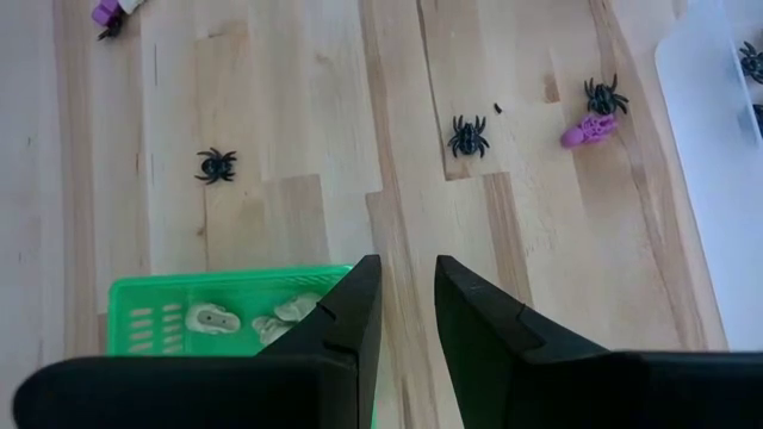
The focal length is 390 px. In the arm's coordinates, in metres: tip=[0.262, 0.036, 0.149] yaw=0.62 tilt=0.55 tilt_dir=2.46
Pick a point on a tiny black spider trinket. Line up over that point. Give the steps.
Tiny black spider trinket: pixel (754, 57)
Going straight down, the gripper lands at: (428, 278)
Error right in the image ≈ 0.215 m
Error up in the image ≈ 0.144 m
Image right, in the arm's axes = (cos(yaw), sin(yaw)) = (cos(0.62), sin(0.62)) = (0.814, 0.581)
Image up, in the arm's axes = (-sin(yaw), cos(yaw)) = (-0.581, 0.814)
Move = error right × image right + error up × image up = 0.215 × (0.814, 0.581) + 0.144 × (-0.581, 0.814) = (0.091, 0.242) m
New position = tip + move = (0.262, 0.036) + (0.091, 0.242) = (0.353, 0.278) m
Length of the move = √(0.091² + 0.242²) = 0.259 m
Lined up before the move (within 0.02 m)? 0.259 ≥ 0.02, so no
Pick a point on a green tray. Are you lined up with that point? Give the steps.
Green tray: pixel (149, 299)
Going straight down, the gripper lands at: (428, 278)
Error right in the image ≈ -0.172 m
Error up in the image ≈ -0.015 m
Image right, in the arm's axes = (cos(yaw), sin(yaw)) = (cos(0.62), sin(0.62)) = (0.814, 0.581)
Image up, in the arm's axes = (-sin(yaw), cos(yaw)) = (-0.581, 0.814)
Move = error right × image right + error up × image up = -0.172 × (0.814, 0.581) + (-0.015) × (-0.581, 0.814) = (-0.131, -0.112) m
New position = tip + move = (0.262, 0.036) + (-0.131, -0.112) = (0.131, -0.076) m
Length of the move = √((-0.131)² + (-0.112)²) = 0.172 m
Lined up (within 0.02 m)? 0.172 ≥ 0.02, so no
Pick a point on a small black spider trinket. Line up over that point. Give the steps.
Small black spider trinket: pixel (218, 162)
Going straight down, the gripper lands at: (428, 278)
Error right in the image ≈ -0.151 m
Error up in the image ≈ 0.082 m
Image right, in the arm's axes = (cos(yaw), sin(yaw)) = (cos(0.62), sin(0.62)) = (0.814, 0.581)
Image up, in the arm's axes = (-sin(yaw), cos(yaw)) = (-0.581, 0.814)
Move = error right × image right + error up × image up = -0.151 × (0.814, 0.581) + 0.082 × (-0.581, 0.814) = (-0.171, -0.021) m
New position = tip + move = (0.262, 0.036) + (-0.171, -0.021) = (0.091, 0.015) m
Length of the move = √((-0.171)² + (-0.021)²) = 0.172 m
Lined up before the move (within 0.02 m)? 0.172 ≥ 0.02, so no
